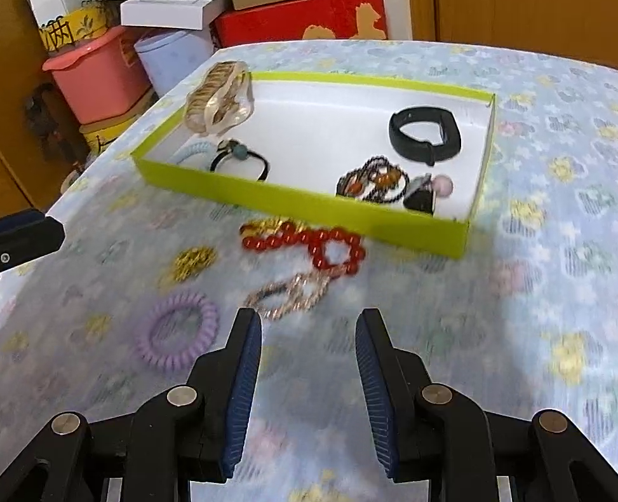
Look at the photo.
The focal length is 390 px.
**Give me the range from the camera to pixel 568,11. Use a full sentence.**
From the lens, pixel 568,11 is about 30.5in away.

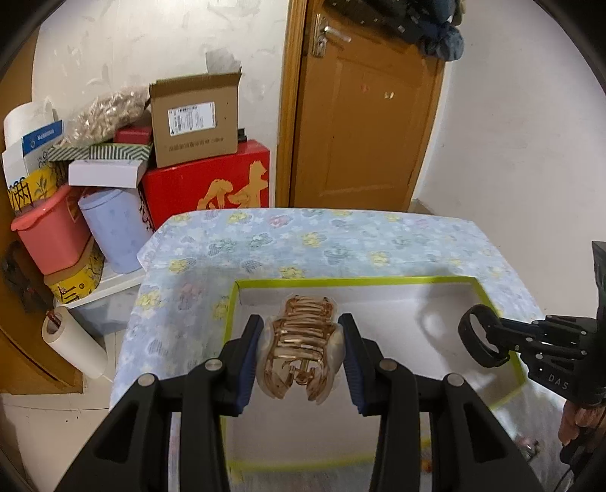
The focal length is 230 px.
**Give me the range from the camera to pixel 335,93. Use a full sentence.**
From the lens, pixel 335,93 is about 28.4in away.

